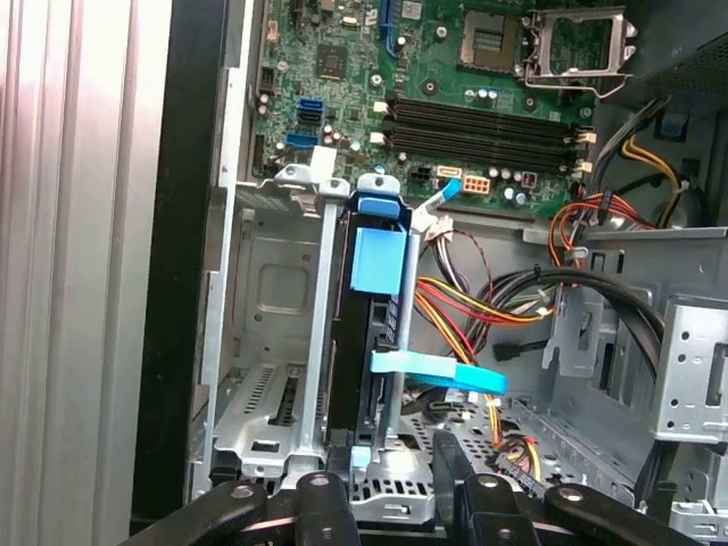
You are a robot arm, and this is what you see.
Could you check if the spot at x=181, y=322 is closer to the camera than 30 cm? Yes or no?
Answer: Yes
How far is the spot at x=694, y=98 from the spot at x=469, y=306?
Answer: Around 22.6 cm
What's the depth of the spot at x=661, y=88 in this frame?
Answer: Around 30.5 cm
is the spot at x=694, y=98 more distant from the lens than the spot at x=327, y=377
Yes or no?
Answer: Yes
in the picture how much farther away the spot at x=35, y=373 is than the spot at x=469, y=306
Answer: Around 5.7 cm
